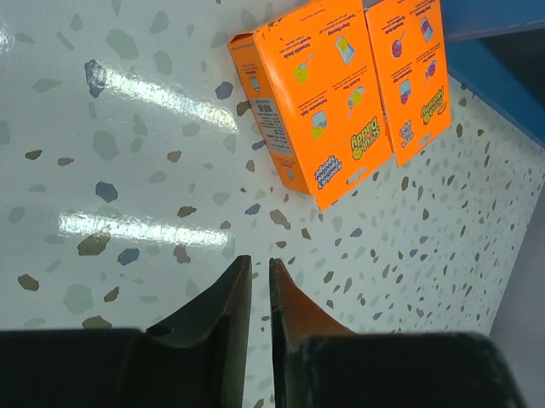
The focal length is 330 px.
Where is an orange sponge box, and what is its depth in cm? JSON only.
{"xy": [305, 67], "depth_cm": 24.2}
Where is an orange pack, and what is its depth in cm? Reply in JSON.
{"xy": [405, 27], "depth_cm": 29.0}
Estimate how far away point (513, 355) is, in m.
0.736
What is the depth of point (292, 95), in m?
0.242
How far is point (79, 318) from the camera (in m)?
0.237
